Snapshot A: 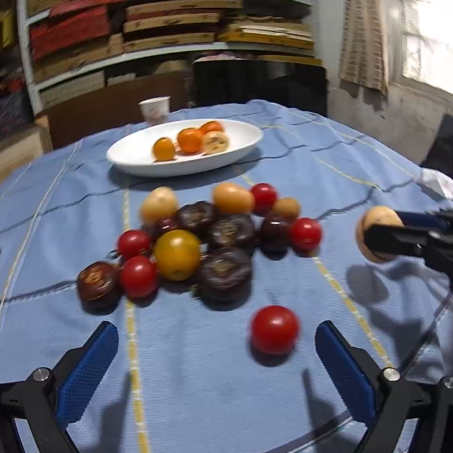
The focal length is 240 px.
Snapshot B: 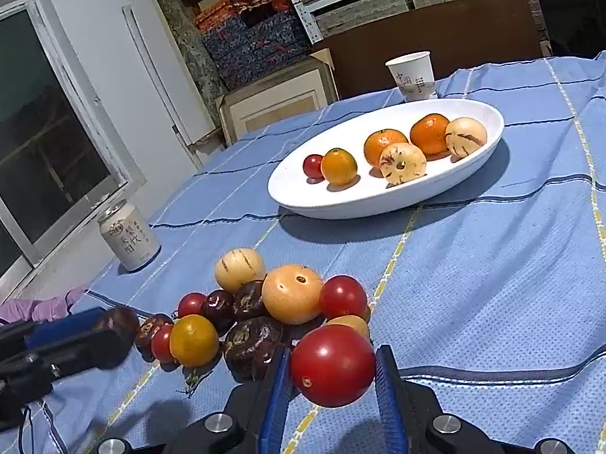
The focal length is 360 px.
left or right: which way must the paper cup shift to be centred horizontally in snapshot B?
Left
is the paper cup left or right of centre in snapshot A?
Left
